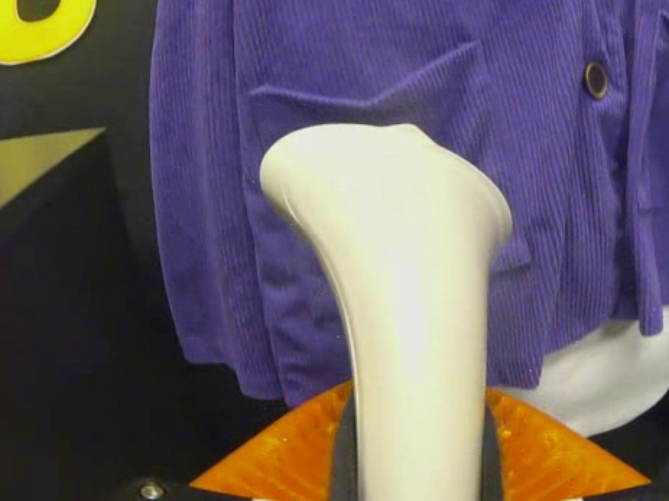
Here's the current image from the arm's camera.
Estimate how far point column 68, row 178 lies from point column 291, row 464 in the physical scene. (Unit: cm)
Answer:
About 22.1 cm, straight-line.
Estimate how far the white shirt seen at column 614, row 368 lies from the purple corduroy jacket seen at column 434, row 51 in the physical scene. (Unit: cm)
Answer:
About 32.1 cm, straight-line.
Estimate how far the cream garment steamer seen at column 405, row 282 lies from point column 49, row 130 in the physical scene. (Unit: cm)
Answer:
About 82.5 cm, straight-line.
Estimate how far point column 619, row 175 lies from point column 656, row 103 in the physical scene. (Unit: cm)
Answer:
About 6.0 cm, straight-line.
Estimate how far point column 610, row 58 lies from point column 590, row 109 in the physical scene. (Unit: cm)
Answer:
About 3.9 cm, straight-line.
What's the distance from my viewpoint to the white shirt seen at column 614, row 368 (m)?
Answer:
That's 0.337 m.
